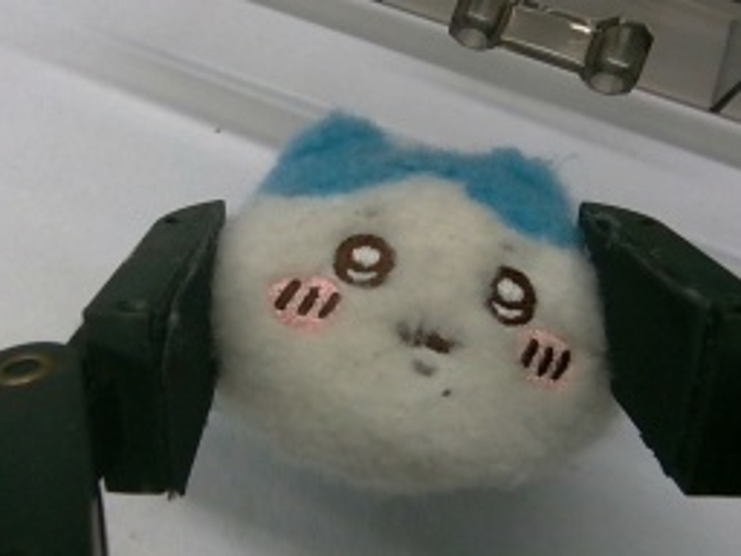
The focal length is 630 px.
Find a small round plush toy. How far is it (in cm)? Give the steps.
Position in the image: (409, 325)
Endpoints: (215, 304), (597, 304)
Apparent size = 597 − 215 = 382 px
Actual size ≈ 5.3 cm
Depth = focal length × actual size ÷ apparent size = 630 × 5.3 ÷ 382 = 8.7 cm
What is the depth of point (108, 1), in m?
0.18
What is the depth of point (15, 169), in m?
0.16
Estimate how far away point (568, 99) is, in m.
0.16
